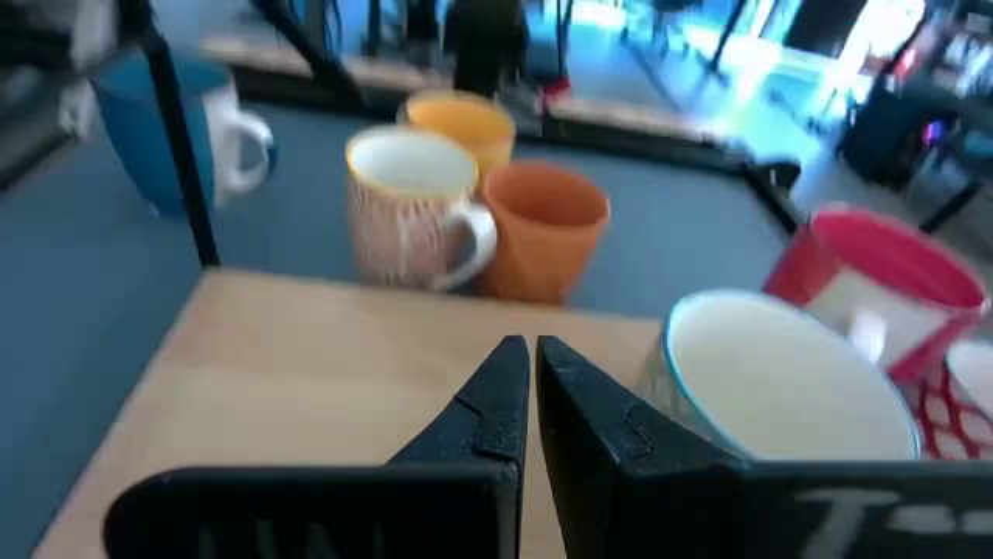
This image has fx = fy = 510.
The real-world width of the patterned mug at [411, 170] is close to 77 millimetres.
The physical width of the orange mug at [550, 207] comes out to 64 millimetres.
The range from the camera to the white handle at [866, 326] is 225 millimetres.
